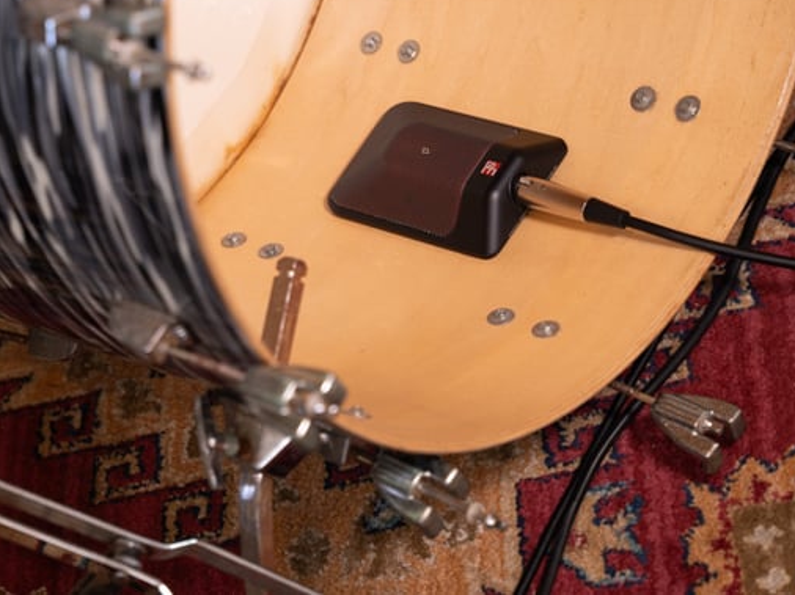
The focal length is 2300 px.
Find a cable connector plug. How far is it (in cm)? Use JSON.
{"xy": [567, 203], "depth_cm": 122.6}
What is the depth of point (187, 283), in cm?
100.8
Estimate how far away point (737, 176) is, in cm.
124.1
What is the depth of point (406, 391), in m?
1.178
